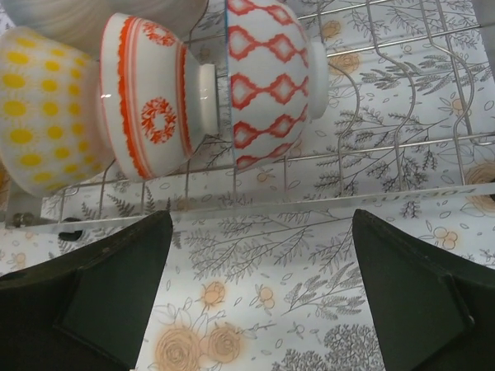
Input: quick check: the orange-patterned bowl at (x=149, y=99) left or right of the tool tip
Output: Left for the orange-patterned bowl at (x=149, y=99).
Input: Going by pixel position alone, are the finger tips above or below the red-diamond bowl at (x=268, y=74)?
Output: In the image, the finger tips are below the red-diamond bowl at (x=268, y=74).
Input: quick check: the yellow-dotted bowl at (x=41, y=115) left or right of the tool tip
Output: Left for the yellow-dotted bowl at (x=41, y=115).
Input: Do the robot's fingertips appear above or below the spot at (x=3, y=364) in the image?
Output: The robot's fingertips appear above the spot at (x=3, y=364) in the image.
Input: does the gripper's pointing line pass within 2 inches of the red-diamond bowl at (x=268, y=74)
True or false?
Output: True.
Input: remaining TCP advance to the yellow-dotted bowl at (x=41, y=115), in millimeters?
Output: 69 millimeters ahead.
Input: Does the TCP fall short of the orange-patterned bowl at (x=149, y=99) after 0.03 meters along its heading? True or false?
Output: True.
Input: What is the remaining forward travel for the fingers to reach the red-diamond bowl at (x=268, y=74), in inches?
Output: 2.4 inches.
